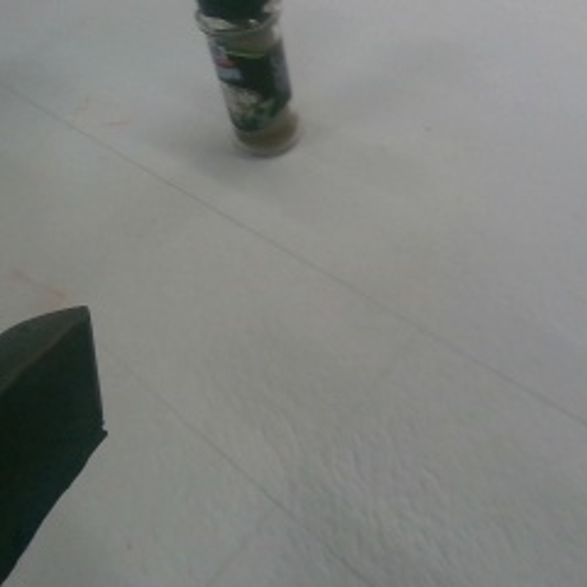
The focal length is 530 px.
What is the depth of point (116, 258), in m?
0.28
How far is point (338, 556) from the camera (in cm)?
18.1
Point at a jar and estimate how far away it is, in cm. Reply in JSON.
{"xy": [248, 77], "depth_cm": 26.6}
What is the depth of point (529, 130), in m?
0.29
